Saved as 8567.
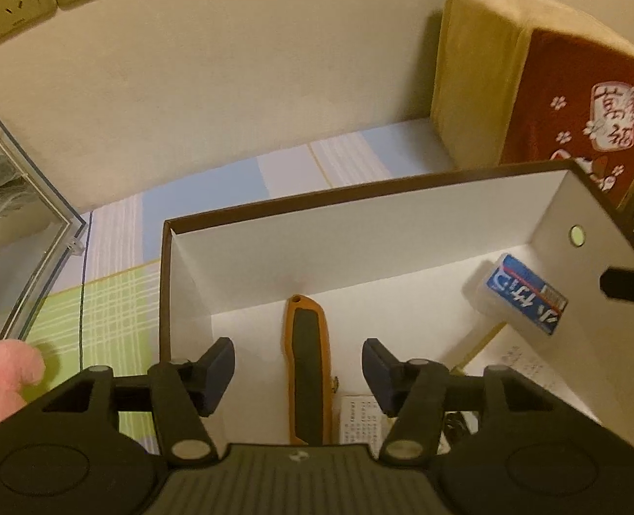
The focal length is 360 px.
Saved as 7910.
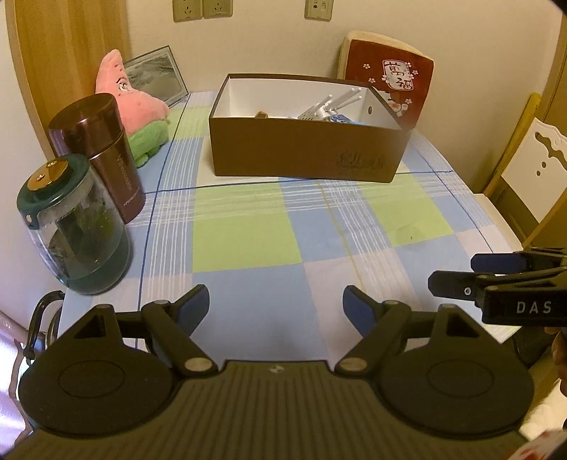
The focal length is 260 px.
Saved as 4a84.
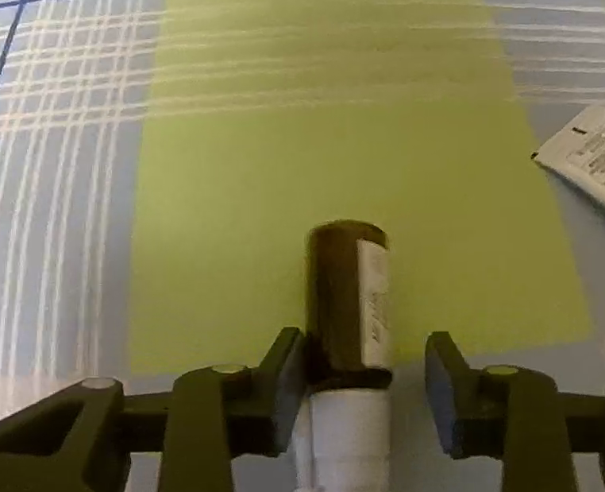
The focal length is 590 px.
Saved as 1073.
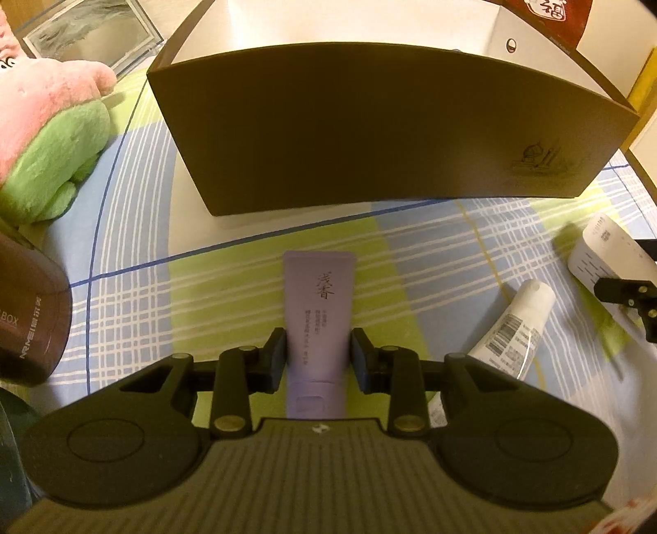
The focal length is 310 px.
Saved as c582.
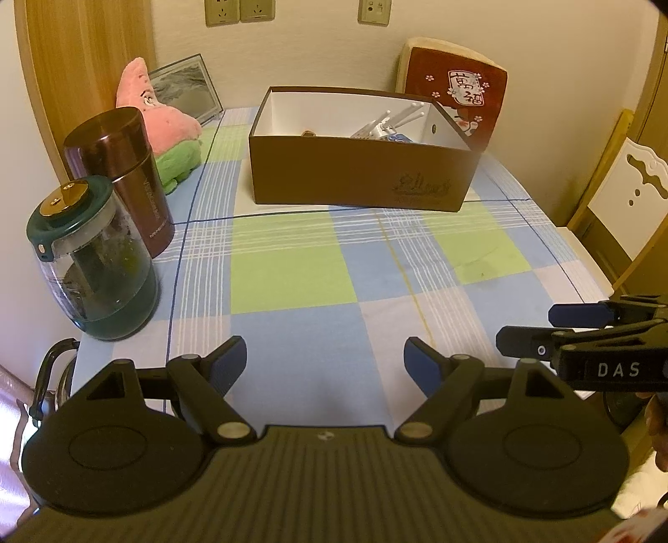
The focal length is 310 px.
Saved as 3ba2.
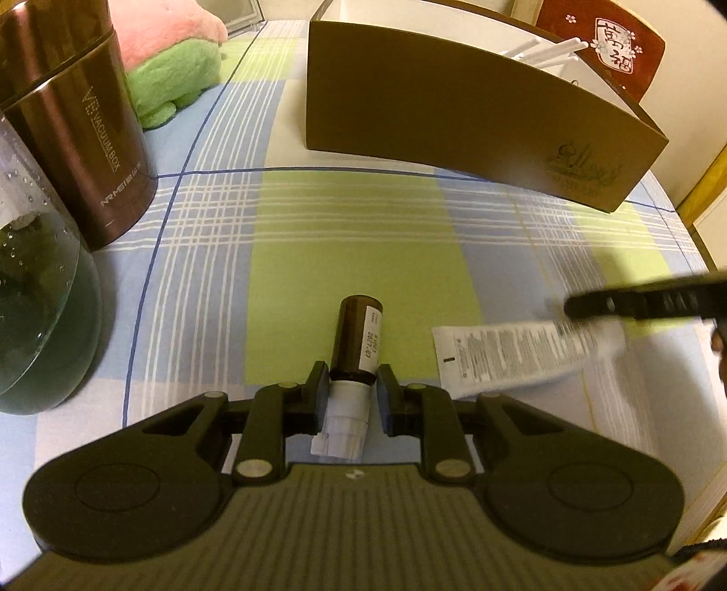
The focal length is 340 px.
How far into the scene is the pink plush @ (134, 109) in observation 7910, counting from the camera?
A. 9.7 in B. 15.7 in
B
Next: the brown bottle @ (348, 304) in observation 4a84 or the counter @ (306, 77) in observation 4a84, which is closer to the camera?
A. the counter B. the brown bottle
B
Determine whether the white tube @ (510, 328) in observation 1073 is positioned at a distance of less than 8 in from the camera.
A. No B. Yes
B
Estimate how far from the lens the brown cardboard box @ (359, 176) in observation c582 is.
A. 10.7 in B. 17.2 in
B
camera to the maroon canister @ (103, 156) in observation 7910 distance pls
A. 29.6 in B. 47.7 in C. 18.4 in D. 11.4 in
D
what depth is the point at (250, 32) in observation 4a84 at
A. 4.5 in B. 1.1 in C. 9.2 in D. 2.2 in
C
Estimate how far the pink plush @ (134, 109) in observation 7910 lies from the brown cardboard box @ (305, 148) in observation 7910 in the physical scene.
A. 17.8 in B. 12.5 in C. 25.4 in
B
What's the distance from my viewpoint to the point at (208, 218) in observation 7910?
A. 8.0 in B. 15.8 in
B
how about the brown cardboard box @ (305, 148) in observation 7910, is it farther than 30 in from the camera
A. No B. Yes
A
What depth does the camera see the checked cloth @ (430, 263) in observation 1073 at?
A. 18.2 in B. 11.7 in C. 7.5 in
C
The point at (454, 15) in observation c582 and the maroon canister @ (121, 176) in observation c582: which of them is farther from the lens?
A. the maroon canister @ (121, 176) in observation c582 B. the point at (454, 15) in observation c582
B
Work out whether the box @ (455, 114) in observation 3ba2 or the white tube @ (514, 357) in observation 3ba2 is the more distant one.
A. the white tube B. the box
B
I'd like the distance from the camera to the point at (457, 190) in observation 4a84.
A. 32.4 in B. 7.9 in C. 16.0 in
B
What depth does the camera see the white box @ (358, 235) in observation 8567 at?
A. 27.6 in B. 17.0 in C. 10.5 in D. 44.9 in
C
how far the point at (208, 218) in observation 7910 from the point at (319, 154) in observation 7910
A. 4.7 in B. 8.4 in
B
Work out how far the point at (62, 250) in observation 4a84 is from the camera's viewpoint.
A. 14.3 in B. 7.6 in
B
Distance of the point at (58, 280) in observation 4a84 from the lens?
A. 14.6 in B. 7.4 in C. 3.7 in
B
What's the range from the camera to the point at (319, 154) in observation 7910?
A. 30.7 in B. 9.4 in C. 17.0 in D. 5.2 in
C
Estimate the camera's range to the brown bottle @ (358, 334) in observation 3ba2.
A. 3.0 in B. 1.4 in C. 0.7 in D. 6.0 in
D
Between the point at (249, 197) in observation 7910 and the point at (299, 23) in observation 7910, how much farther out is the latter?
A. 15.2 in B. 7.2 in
B
